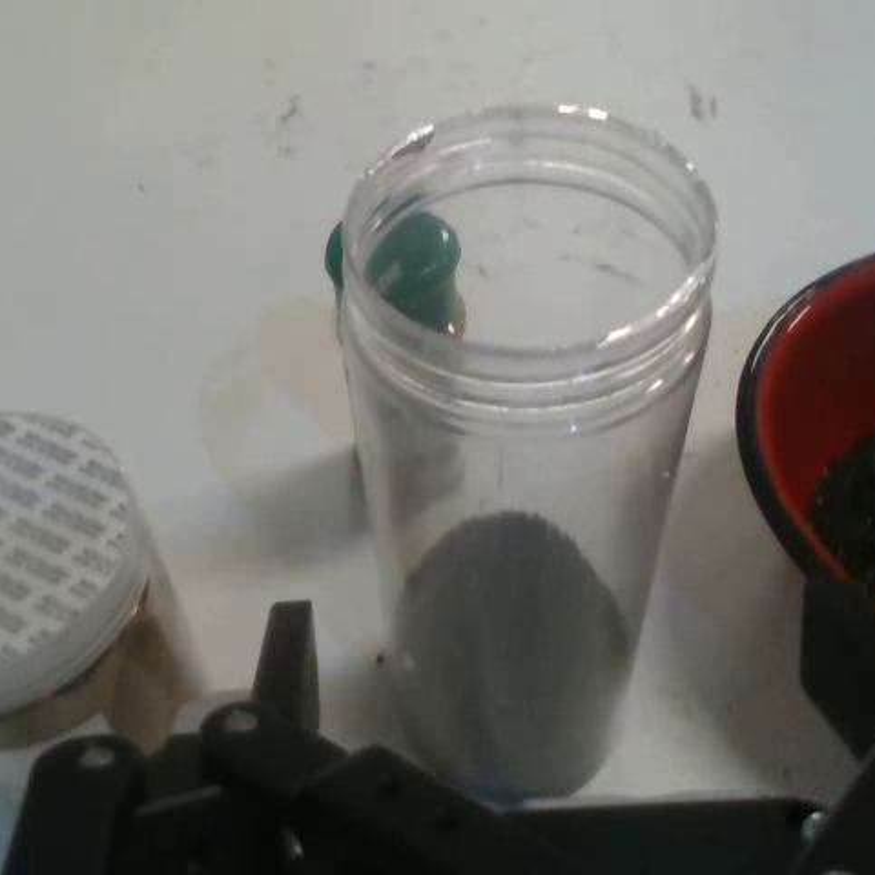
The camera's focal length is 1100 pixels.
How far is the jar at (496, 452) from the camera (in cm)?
20.3
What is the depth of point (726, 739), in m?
0.304
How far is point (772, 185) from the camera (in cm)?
43.9
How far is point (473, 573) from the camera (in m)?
0.215
